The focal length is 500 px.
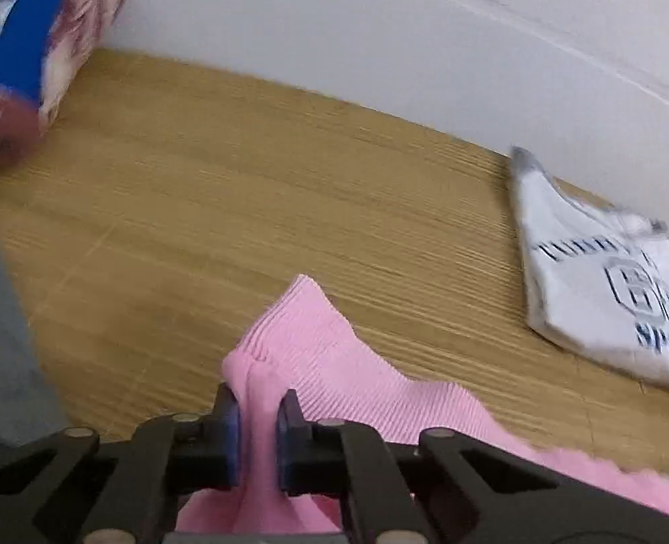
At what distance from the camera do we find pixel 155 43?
0.51 m

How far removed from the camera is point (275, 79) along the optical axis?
20.77 inches

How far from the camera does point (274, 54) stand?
0.51 m

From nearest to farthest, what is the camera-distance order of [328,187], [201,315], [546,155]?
[201,315]
[328,187]
[546,155]

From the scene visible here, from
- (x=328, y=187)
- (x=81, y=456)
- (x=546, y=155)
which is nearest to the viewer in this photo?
(x=81, y=456)

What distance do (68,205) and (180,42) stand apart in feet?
1.05

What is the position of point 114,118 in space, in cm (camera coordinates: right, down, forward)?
(-17.9, -12.8, 37.2)

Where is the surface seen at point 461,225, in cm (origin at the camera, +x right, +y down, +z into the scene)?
(10.3, -3.6, 39.2)

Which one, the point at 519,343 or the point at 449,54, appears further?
the point at 449,54

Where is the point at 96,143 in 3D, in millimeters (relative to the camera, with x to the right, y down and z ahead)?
(-177, -97, 337)

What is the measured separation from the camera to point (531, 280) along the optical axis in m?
0.36

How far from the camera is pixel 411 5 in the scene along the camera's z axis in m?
0.47

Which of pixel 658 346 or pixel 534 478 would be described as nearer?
pixel 534 478

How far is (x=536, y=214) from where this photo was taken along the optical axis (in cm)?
42.6

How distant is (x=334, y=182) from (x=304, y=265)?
10.7 cm

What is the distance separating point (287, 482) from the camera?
10.0 centimetres

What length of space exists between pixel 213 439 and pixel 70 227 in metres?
0.22

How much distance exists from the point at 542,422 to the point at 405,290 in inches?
4.65

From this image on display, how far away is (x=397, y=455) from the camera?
9.6 cm

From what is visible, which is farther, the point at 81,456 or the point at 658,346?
the point at 658,346

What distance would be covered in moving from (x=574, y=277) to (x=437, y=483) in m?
0.33

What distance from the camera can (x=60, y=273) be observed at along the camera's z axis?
238 mm

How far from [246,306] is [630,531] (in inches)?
8.87
